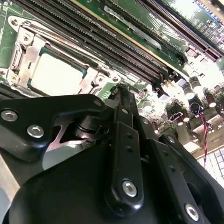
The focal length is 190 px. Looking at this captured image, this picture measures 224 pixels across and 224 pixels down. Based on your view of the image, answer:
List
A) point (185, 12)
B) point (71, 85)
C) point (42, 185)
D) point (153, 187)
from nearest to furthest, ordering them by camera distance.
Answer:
1. point (42, 185)
2. point (153, 187)
3. point (185, 12)
4. point (71, 85)

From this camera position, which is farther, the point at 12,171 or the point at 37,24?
the point at 37,24

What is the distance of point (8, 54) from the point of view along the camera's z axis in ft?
0.531

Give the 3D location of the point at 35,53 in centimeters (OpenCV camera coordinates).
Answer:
(-6.4, -4.9, 15.2)

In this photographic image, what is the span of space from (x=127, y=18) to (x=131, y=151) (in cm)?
9.6

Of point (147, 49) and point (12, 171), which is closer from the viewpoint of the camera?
point (12, 171)

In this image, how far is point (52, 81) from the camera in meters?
0.172

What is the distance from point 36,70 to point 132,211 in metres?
0.145

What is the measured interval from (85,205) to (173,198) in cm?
3.3

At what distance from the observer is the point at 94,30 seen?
0.139m

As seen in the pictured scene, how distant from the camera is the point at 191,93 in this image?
17.2 cm

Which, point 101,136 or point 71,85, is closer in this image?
point 101,136

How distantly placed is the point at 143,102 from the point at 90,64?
6.9cm

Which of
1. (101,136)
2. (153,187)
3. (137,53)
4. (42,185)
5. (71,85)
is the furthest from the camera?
(71,85)

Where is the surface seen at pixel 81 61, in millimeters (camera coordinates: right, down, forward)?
(-26, -44, 158)

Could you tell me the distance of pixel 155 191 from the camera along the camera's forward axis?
7.9 cm

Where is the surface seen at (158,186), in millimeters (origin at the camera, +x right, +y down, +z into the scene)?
(20, 32, 80)

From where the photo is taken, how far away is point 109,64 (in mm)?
165

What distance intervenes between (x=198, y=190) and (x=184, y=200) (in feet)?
0.103

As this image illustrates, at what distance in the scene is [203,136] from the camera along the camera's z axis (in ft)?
0.662

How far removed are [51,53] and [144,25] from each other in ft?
0.257

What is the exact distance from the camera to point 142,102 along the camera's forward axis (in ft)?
0.637

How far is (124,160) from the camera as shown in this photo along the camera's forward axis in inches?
3.01
